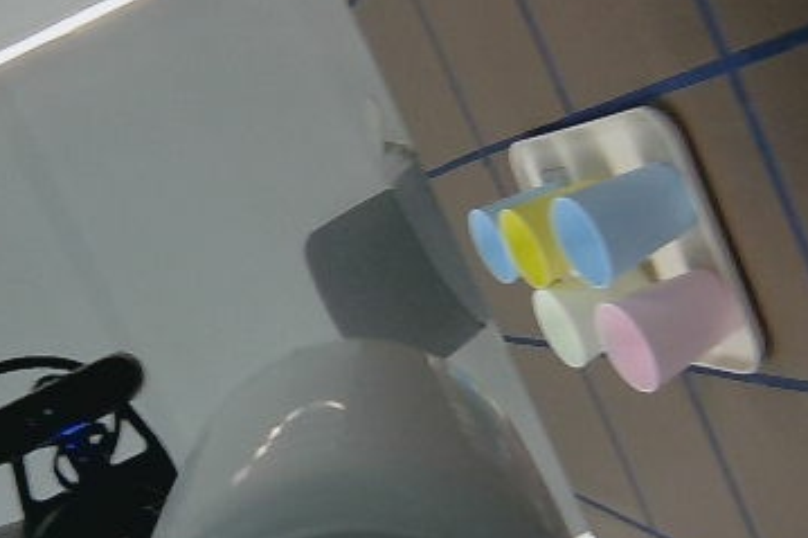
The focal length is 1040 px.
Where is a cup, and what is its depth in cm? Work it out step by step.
Location: (665, 325)
Opposite edges: (610, 359), (720, 281)
Size in pixels = √((720 − 610)² + (359 − 281)²) = 135 px
Physical size ≈ 9.8 cm
Depth = focal length × physical size ÷ size in pixels = 1040 × 9.8 ÷ 135 = 75.5 cm
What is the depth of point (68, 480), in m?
0.45
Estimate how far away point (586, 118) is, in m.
0.87
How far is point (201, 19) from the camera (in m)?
2.40
